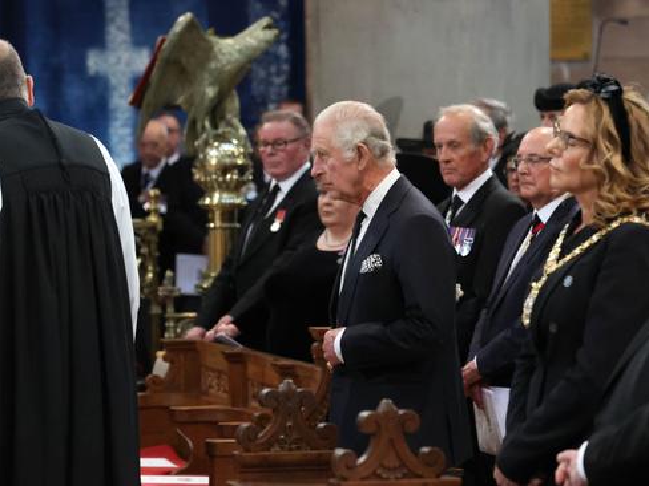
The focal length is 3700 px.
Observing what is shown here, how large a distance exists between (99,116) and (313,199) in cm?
1127

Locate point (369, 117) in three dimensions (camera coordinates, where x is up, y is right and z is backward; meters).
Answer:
(0.38, 0.14, -11.33)

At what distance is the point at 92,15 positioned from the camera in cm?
2738

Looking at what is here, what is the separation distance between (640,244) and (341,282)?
236cm

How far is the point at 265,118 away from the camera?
17442mm

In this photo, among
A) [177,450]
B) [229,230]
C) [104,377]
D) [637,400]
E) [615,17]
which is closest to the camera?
[637,400]

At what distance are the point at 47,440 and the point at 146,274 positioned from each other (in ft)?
30.2

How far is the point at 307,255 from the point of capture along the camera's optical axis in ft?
48.7

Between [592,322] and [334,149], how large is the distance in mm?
2183

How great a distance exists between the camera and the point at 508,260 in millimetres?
12596

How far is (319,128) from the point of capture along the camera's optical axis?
11.3m

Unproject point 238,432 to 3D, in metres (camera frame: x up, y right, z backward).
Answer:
(-0.55, -0.25, -10.74)

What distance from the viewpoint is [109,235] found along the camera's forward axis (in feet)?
36.8

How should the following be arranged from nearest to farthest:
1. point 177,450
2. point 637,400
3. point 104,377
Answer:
point 637,400 → point 104,377 → point 177,450

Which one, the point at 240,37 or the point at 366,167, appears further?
the point at 240,37

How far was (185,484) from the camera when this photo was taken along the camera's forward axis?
14.2 metres

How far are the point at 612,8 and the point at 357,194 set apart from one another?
20236 mm

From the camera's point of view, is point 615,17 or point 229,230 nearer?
point 229,230

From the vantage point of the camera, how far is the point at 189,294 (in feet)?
66.2

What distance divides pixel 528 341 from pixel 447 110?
5017mm

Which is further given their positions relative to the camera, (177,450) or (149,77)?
(149,77)

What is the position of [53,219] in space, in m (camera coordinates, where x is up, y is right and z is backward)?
(0.07, -0.80, -10.99)

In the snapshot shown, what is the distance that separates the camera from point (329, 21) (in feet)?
62.2
